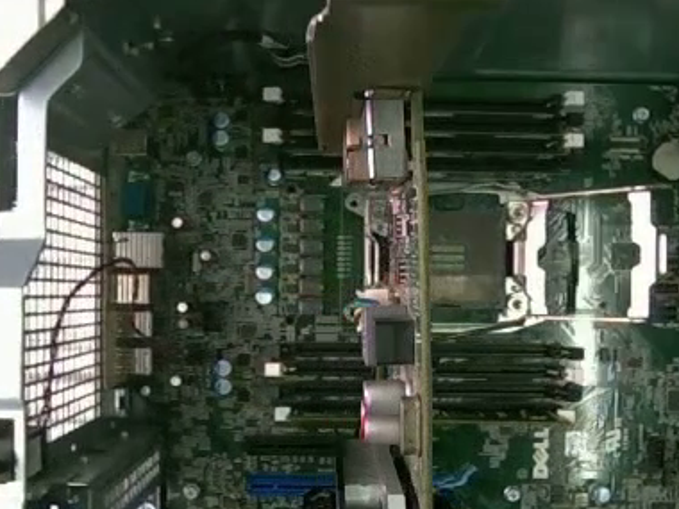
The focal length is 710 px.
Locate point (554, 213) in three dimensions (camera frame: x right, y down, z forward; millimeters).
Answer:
(108, -20, 355)

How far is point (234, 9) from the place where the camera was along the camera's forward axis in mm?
275

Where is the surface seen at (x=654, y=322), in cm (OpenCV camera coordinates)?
(16.0, 3.5, 35.2)

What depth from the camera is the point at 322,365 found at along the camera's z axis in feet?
1.157

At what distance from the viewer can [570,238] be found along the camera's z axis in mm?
355

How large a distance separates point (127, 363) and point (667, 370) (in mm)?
271

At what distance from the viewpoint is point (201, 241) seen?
360mm

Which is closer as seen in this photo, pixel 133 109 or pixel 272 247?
pixel 133 109

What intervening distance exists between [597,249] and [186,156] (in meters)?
0.213

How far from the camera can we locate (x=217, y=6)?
26.9cm

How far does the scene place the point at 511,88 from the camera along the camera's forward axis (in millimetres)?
358

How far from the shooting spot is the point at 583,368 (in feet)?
1.153

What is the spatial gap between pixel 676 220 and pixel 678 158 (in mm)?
31

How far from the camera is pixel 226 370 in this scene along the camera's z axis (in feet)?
1.138

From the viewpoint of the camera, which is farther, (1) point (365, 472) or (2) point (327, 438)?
(2) point (327, 438)

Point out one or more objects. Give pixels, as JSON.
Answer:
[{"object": "gpu", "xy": [404, 318]}]

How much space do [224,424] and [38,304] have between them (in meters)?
0.137

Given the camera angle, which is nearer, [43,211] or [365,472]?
[365,472]
